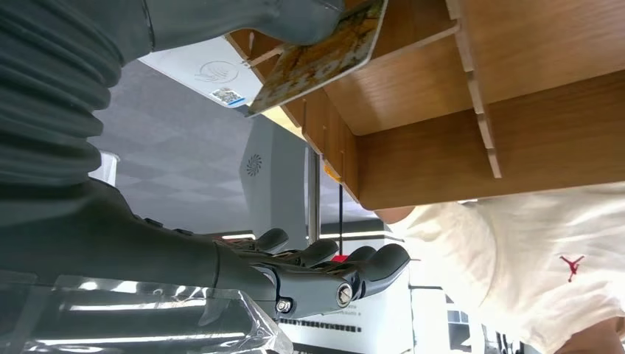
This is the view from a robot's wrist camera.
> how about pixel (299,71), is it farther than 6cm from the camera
Yes
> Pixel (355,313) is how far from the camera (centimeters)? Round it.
Approximately 453cm
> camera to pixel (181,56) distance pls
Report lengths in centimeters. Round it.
Approximately 23cm
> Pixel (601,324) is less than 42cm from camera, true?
No
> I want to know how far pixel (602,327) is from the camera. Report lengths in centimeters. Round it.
Approximately 60cm
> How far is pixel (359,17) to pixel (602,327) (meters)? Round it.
Approximately 0.80m
